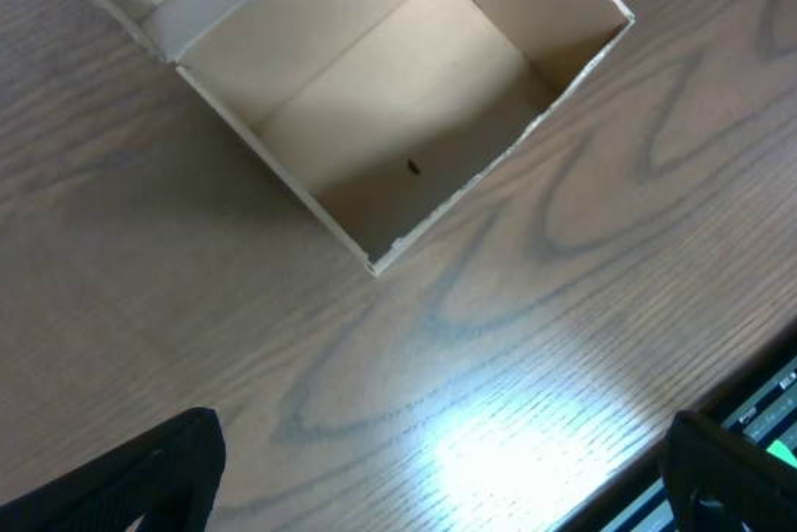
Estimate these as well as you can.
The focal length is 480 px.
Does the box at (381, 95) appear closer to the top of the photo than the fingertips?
yes

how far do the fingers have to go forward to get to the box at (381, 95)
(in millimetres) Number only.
282

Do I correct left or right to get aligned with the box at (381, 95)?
left

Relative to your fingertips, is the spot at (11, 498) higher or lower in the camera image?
lower

